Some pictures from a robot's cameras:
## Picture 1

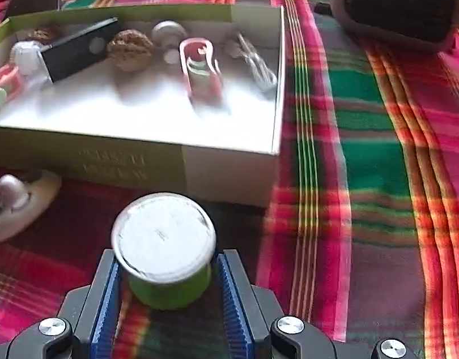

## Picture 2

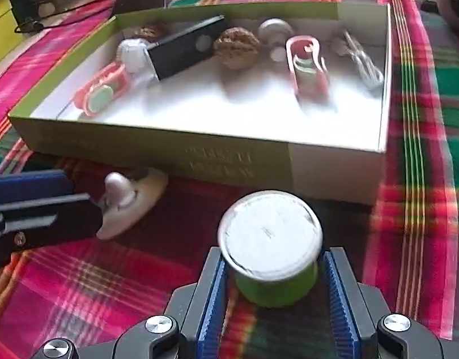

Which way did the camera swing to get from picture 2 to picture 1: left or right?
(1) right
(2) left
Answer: 1
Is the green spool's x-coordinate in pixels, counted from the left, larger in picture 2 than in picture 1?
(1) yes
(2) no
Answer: 1
